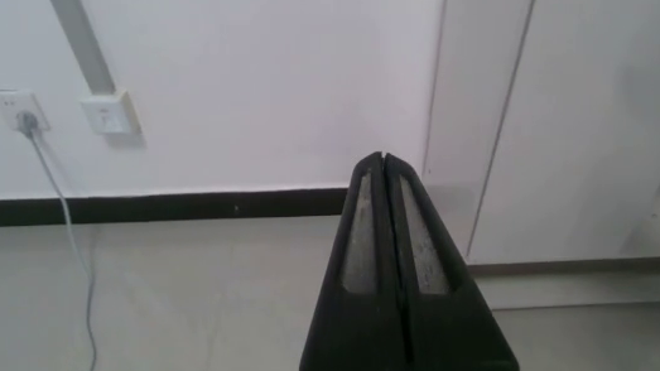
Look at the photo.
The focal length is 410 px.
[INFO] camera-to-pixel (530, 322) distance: 0.756 m
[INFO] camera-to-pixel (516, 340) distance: 0.725 m
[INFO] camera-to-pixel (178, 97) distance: 0.766 m
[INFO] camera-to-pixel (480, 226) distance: 0.611 m
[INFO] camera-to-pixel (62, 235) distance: 0.912 m
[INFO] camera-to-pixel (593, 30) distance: 0.427 m
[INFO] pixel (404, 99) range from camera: 0.783 m
